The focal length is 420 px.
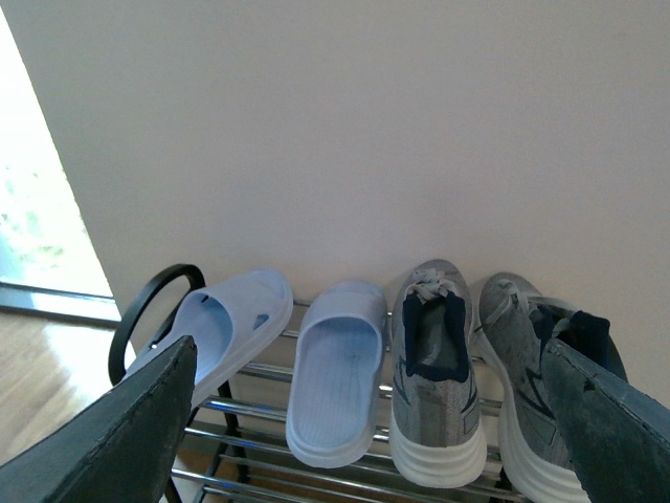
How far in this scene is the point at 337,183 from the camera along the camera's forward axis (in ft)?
1.637

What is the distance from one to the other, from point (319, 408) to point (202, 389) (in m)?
0.113

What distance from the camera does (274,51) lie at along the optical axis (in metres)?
0.435

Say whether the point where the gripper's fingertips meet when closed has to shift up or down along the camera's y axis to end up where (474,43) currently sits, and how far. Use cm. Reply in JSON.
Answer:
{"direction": "up", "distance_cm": 22.6}

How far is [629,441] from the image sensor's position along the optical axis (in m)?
0.073

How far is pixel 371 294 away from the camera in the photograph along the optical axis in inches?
19.76

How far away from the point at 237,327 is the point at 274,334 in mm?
73

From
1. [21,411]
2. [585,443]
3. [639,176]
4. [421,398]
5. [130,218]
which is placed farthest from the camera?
[21,411]

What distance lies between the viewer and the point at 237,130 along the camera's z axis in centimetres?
48.9

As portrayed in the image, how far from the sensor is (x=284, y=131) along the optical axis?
1.569ft

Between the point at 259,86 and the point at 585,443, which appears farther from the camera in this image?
the point at 259,86

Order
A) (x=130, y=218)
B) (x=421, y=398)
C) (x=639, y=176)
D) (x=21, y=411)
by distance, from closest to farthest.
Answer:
1. (x=421, y=398)
2. (x=639, y=176)
3. (x=130, y=218)
4. (x=21, y=411)

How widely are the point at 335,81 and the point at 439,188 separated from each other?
16.4cm

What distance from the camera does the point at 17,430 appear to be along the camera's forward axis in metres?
1.151

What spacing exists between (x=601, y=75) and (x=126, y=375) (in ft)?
1.845

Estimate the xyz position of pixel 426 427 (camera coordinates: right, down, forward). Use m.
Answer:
(0.070, 0.131, 0.319)

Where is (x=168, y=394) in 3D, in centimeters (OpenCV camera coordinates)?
(-3.3, 2.7, 8.2)

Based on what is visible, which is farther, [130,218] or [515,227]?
[130,218]

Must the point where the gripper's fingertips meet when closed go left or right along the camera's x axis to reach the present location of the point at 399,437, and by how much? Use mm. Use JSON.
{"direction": "right", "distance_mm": 45}

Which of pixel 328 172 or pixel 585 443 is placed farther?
pixel 328 172

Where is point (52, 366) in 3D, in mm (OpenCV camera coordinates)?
(-925, 360, 1353)

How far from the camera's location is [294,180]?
1.667 feet

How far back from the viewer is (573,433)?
0.087 metres

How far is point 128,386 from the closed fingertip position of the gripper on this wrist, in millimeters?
52

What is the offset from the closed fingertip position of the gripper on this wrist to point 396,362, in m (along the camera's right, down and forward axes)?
(0.046, 0.070, 0.266)

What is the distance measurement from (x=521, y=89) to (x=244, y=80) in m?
0.290

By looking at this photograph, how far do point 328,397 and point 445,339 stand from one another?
131mm
